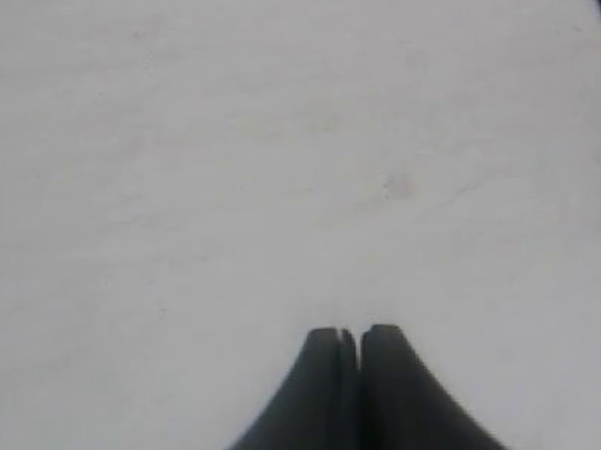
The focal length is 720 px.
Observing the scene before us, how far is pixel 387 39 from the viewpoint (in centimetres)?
44.2

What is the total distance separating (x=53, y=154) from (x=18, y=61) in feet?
0.23

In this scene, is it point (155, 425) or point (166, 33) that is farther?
point (166, 33)

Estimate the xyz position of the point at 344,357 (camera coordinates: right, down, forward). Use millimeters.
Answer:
(6, 19, 105)

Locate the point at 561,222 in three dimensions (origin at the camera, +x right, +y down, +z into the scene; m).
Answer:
(0.139, -0.002, 0.380)

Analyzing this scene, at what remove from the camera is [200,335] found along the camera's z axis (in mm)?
340

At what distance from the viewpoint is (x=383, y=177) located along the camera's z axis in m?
0.39

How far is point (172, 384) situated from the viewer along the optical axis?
32.8 centimetres

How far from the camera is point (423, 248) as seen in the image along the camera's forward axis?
14.50 inches

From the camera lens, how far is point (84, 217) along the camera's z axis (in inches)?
14.61

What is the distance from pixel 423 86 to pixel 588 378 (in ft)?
0.62

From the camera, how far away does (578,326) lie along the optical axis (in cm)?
34.9

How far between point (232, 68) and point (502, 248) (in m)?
0.18

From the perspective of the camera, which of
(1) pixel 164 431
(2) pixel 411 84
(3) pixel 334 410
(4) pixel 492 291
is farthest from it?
(2) pixel 411 84

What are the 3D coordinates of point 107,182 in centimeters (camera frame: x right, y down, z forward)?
(-9.9, -2.2, 38.2)

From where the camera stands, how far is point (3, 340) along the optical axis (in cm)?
33.7

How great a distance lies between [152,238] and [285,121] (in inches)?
3.93

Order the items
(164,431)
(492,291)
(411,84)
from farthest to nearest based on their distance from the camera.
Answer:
(411,84) > (492,291) > (164,431)

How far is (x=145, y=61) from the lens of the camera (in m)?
0.42

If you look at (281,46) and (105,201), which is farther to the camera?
(281,46)

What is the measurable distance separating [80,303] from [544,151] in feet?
0.85

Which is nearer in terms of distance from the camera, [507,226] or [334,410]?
[334,410]

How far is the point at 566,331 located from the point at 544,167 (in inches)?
3.85
